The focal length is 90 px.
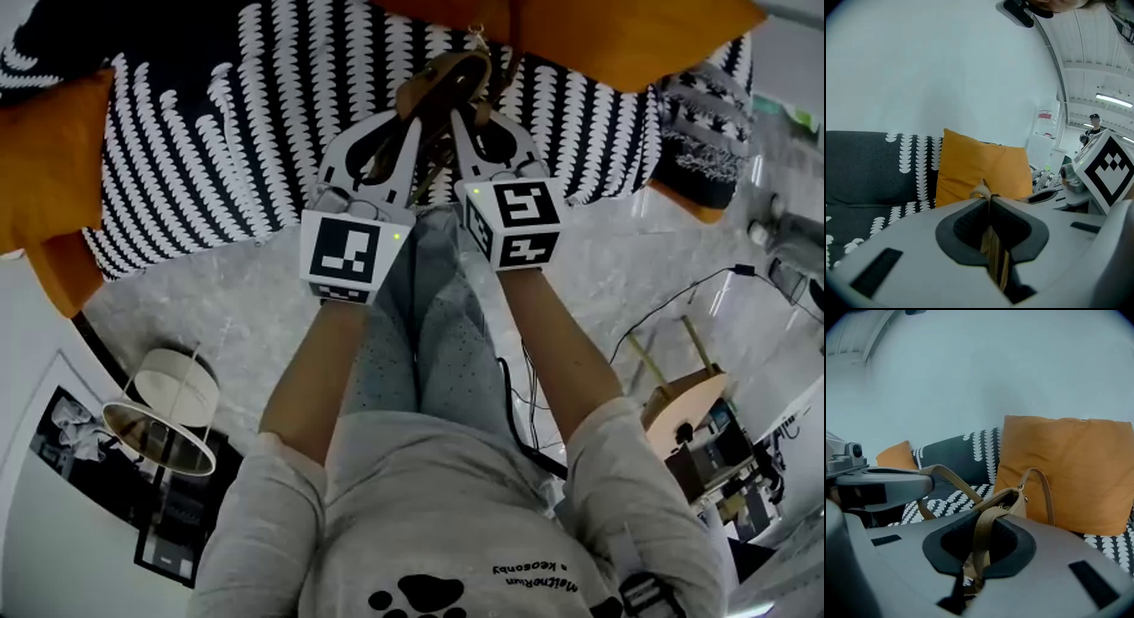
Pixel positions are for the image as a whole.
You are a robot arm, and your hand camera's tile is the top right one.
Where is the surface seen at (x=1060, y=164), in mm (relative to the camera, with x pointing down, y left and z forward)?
(248, -1843, 1639)

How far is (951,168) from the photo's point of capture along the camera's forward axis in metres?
0.369

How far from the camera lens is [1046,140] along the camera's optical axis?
0.928 metres

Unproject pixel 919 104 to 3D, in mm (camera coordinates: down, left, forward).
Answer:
(-248, 310, 389)

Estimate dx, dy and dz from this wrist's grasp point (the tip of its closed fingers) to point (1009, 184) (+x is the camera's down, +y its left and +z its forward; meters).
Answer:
(0.103, -0.128, 0.326)

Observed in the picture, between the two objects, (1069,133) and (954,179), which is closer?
(954,179)

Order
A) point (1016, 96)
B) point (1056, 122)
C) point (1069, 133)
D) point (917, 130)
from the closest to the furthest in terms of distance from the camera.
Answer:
point (917, 130)
point (1016, 96)
point (1056, 122)
point (1069, 133)

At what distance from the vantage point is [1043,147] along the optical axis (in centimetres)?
95.7

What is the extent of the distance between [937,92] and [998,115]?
493 mm

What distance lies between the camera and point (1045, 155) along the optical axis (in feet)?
3.108

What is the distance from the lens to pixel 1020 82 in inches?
29.48

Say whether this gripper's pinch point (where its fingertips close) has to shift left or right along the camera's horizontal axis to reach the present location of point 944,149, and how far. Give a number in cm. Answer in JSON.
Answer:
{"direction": "left", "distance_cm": 17.5}

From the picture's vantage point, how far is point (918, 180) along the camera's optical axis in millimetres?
384

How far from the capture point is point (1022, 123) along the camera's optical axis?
971 millimetres

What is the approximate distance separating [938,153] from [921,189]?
7.76 inches

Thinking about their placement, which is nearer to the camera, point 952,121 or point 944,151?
point 944,151

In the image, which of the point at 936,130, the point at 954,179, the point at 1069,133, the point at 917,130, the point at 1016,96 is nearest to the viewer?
the point at 954,179

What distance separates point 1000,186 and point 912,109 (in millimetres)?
572

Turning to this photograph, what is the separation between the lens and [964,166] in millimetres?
380

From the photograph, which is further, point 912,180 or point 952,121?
point 952,121

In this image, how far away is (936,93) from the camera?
0.420 meters

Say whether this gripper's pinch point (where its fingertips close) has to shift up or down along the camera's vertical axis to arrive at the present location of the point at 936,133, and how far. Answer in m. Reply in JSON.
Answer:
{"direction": "up", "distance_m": 0.167}

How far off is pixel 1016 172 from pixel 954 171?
334 mm

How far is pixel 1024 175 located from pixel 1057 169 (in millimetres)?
1994

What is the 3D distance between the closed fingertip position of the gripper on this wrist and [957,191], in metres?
0.272

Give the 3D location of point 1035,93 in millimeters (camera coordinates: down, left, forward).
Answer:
(-825, -732, 974)

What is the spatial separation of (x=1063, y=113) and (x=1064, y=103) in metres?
0.855
